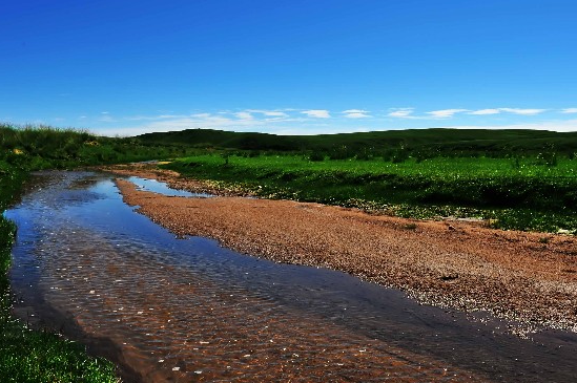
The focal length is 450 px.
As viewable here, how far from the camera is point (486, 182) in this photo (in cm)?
2960

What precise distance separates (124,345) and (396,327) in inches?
249

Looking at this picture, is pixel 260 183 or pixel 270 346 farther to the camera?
pixel 260 183

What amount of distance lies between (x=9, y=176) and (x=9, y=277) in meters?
36.1

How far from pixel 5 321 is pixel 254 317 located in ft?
18.6

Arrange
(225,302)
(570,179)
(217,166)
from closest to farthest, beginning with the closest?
(225,302) → (570,179) → (217,166)

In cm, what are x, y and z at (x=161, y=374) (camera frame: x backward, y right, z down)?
(-893, -247, 355)

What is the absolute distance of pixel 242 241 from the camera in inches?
804

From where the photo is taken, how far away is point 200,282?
47.7ft

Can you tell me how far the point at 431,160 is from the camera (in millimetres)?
50149

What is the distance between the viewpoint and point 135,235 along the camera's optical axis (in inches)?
861

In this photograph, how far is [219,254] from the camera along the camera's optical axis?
18328 mm

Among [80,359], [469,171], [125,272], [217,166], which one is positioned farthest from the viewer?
[217,166]

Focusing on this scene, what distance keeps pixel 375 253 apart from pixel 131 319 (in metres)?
9.86

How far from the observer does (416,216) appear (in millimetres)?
25956

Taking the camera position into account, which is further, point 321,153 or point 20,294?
point 321,153

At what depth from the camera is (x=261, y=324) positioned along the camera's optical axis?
11.3m

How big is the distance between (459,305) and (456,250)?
6.05m

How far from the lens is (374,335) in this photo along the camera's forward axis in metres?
10.7

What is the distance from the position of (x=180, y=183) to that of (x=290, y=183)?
15104 millimetres

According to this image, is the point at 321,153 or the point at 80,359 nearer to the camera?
the point at 80,359

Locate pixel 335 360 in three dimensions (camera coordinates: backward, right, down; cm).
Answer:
(-946, 99, 352)

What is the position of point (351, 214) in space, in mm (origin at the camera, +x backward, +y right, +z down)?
(-27288, 3873, 1408)
